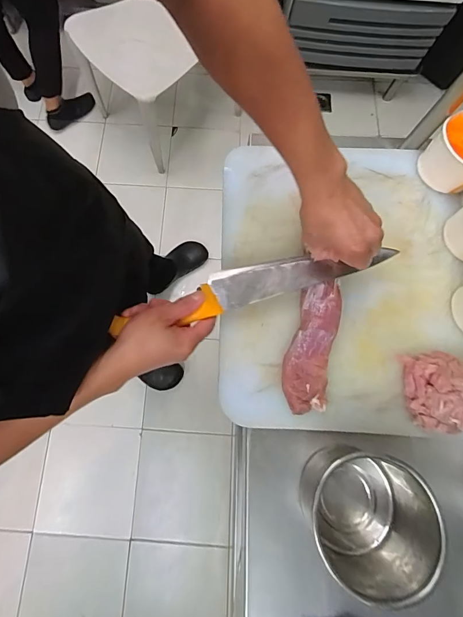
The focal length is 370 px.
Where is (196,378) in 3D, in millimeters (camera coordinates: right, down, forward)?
(-129, 213, 1310)

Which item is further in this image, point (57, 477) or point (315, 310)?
point (57, 477)

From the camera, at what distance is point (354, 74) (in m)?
1.36

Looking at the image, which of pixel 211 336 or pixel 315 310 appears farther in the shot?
pixel 211 336

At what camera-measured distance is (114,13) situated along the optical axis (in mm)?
996

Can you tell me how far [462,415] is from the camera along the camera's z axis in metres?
0.46

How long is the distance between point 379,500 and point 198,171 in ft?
4.11

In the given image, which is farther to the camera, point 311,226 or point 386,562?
point 386,562

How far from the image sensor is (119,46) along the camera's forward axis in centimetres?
99.3

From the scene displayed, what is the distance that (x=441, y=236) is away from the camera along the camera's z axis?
534mm

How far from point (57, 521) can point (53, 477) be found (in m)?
0.17

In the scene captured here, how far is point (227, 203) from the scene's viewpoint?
51.4 cm

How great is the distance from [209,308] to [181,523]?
98.2 cm

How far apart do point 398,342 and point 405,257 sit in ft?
0.39

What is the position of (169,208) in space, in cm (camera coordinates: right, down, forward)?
(-24.7, -40.7, 137.4)

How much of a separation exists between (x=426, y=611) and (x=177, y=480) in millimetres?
844

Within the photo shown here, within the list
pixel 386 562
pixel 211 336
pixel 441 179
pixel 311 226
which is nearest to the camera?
pixel 311 226

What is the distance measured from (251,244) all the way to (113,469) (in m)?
1.18

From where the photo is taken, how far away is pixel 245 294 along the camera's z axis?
457mm

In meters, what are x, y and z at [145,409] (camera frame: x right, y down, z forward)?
(-0.293, 0.309, 1.280)

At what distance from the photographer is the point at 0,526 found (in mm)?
1178

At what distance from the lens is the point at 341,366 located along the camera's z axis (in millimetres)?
500

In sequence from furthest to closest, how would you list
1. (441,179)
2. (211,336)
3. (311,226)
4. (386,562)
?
1. (211,336)
2. (441,179)
3. (386,562)
4. (311,226)
